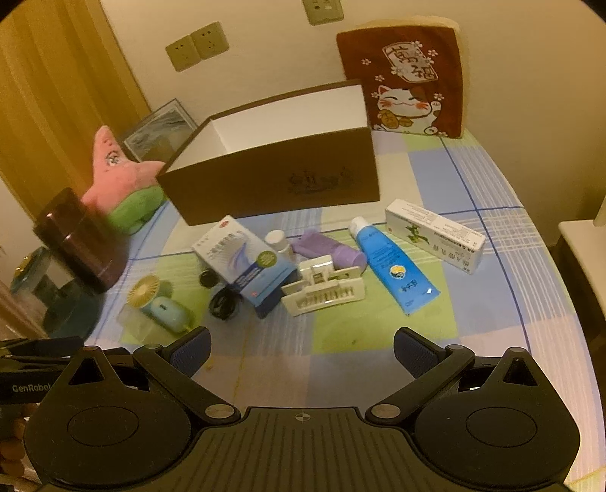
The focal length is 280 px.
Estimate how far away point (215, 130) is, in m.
0.58
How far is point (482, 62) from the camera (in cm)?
48.6
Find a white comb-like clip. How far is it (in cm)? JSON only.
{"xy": [325, 286], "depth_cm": 27.6}
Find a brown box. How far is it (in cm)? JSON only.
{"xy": [293, 151], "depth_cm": 34.6}
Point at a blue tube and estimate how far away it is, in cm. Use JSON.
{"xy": [390, 263], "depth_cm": 30.9}
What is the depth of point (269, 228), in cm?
42.3
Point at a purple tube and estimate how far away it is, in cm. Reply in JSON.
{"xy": [312, 245], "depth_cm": 35.6}
